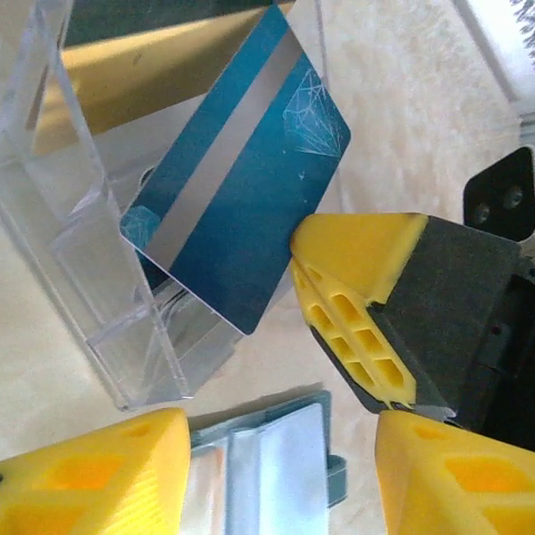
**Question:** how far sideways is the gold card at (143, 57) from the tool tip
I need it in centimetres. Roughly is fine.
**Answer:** I'd say 3 centimetres left.

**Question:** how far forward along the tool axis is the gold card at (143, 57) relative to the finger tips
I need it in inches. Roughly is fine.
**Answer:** It's 2 inches.

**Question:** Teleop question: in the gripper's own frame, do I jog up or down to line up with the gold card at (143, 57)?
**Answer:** It's up in the gripper's frame.

